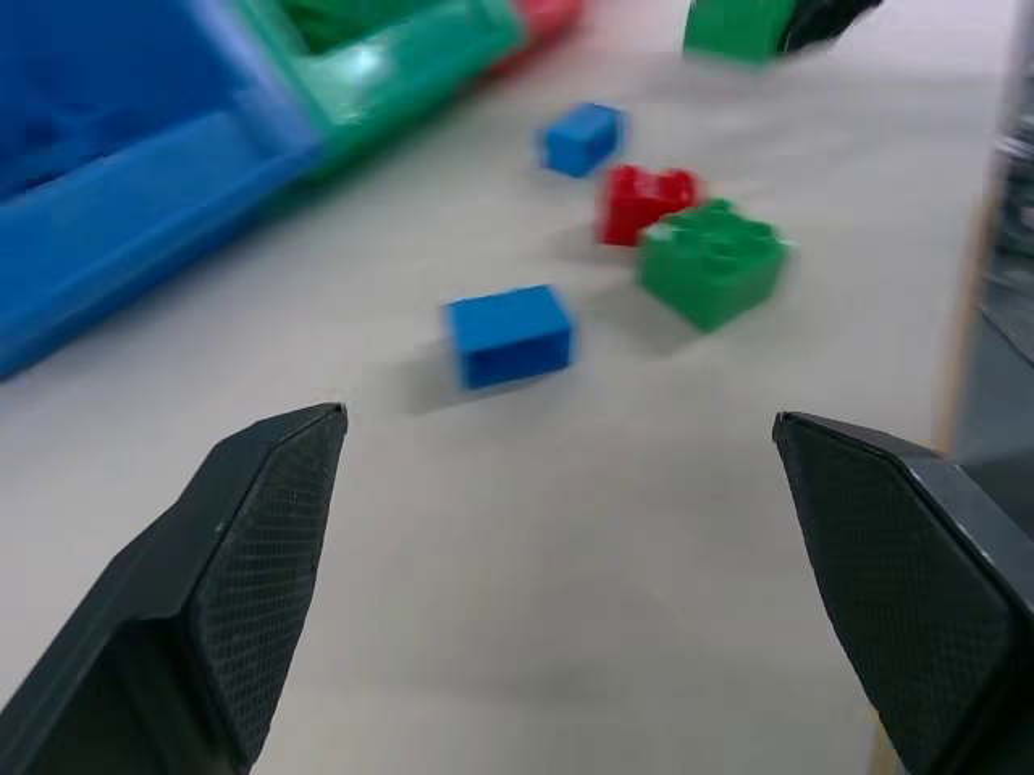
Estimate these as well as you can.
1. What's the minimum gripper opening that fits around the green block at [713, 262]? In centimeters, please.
4
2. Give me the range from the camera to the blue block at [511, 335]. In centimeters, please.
17
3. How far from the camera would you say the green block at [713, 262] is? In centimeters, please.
19
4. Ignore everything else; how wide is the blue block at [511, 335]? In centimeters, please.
3
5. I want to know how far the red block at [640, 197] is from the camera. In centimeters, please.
22
